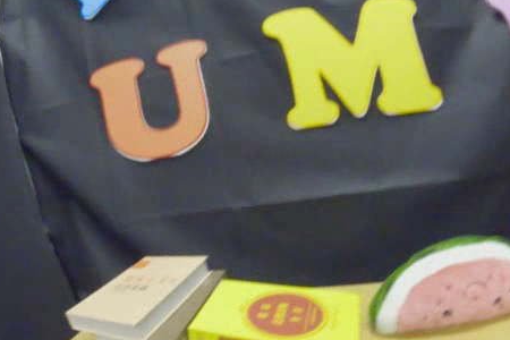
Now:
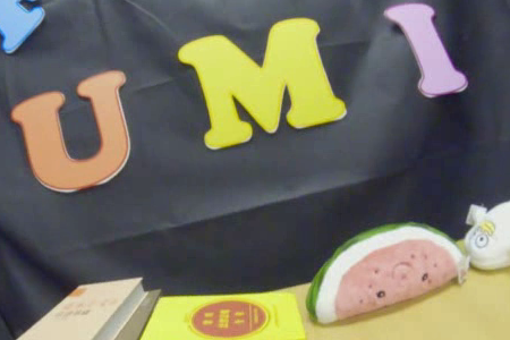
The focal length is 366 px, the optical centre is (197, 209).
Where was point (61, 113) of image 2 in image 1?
[140, 81]
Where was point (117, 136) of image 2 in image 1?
[196, 107]
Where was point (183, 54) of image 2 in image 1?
[268, 26]
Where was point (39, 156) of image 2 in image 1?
[115, 123]
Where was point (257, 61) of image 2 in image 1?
[348, 38]
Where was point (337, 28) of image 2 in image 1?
[435, 10]
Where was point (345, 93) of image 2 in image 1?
[442, 81]
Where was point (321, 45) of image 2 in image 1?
[418, 26]
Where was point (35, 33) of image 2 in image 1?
[113, 0]
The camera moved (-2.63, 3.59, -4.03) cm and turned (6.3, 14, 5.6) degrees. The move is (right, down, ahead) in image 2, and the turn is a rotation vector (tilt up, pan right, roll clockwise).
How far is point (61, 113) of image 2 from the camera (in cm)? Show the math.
Same point in image 1: (140, 81)
Lens distortion: too large to triangulate
Depth ≈ 88.9 cm
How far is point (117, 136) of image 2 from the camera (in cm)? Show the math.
Same point in image 1: (196, 107)
Lens distortion: too large to triangulate
Depth ≈ 88.4 cm
